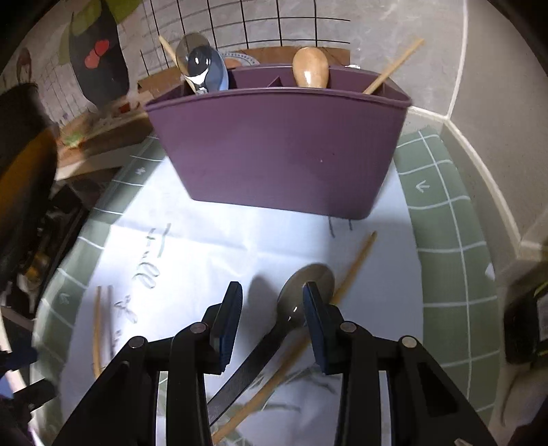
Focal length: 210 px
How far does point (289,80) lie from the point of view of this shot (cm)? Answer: 14.6
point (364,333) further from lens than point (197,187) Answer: no
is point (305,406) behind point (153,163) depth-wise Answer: no
